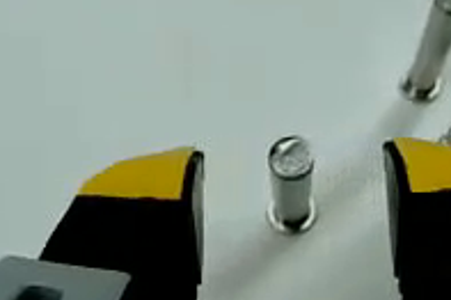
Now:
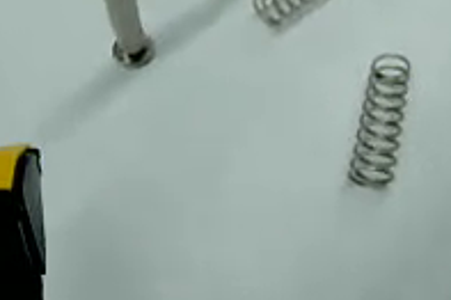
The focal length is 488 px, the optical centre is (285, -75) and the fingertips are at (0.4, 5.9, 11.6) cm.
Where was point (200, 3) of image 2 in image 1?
[361, 146]
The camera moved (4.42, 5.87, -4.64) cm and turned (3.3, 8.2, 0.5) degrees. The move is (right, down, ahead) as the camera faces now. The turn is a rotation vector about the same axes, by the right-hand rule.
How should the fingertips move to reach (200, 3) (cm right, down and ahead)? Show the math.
Same point in image 1: (361, 146)
Lens distortion: too large to triangulate
Depth ≈ 21.6 cm
Right of the camera = (x - centre x) * depth / focal length = (200 - 285) * 21.6 / 488 = -3.8 cm
Down from the camera = (y - centre y) * depth / focal length = (3 - (-75)) * 21.6 / 488 = 3.5 cm
From the fingertips = (right, down, depth) - fingertips = (-3.8, 3.5, 21.6) - (0.4, 5.9, 11.6) = (-4.2, -2.4, 10.0) cm
Between the fingers? no
